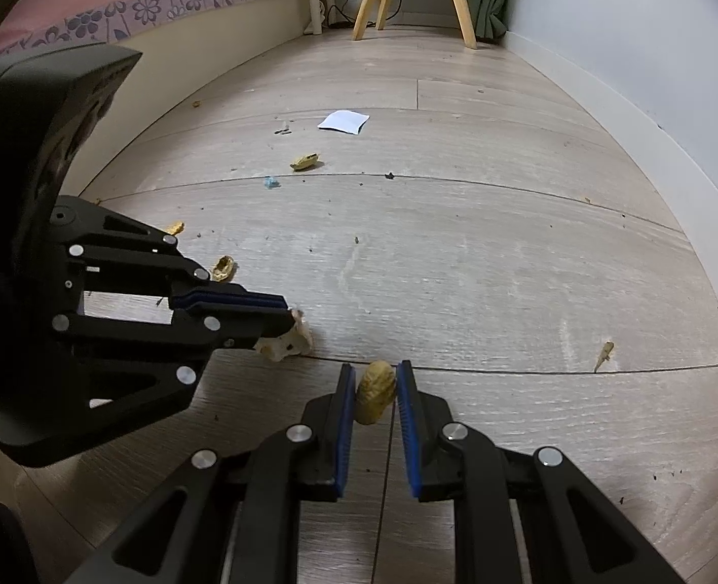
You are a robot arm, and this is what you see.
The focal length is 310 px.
Distance of the surface at (236, 119) from camera < 20cm? True or false?
False
quick q: the surface at (343, 93) farther from cam than the peanut shell at (374, 392)? True or false?
True
Give me the range from the camera to the white paper slip at (343, 121).
34.0cm
Estimate the real-world distance between the peanut shell at (374, 392) and the white paper slip at (343, 121).
33.3cm
Work out whether the littered bedroom floor at (479, 278) or the blue fleck at (271, 182) is the more distant one.
The blue fleck
